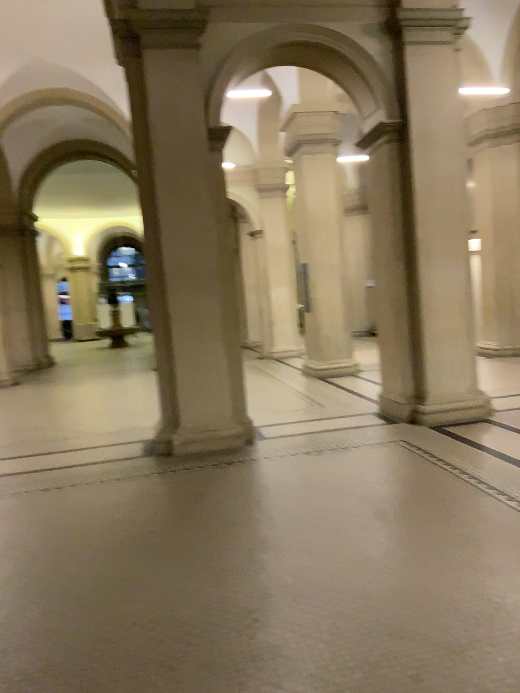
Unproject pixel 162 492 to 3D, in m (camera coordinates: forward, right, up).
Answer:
(4.58, -0.76, -1.22)

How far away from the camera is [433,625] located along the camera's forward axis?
249cm

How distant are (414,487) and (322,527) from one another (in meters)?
0.96

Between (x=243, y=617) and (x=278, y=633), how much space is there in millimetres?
219

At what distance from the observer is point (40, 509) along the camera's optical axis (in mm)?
4449

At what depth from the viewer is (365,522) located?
3.66 m

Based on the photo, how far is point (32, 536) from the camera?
3.92 m

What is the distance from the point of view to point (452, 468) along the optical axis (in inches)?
181

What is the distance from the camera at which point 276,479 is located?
4.70 m

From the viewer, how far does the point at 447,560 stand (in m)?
3.06

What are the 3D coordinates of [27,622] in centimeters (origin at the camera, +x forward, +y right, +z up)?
(280, -112, -138)

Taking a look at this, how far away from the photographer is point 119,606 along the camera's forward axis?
2871mm

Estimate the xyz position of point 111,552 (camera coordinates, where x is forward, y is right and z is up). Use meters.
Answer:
(3.54, -0.91, -1.31)

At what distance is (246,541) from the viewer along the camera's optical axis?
3531mm
